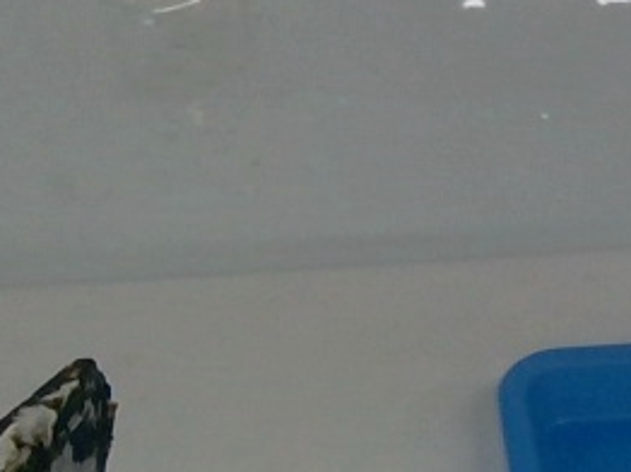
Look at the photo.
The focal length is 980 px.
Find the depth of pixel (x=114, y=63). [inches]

approximately 24.5 in

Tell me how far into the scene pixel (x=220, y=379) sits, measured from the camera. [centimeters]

approximately 54.6 cm

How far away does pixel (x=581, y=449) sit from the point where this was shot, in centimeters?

approximately 46.5 cm

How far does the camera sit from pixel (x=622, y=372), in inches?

approximately 18.7 in

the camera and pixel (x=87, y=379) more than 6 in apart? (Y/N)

N

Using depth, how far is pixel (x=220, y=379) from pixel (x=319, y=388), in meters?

approximately 0.056 m

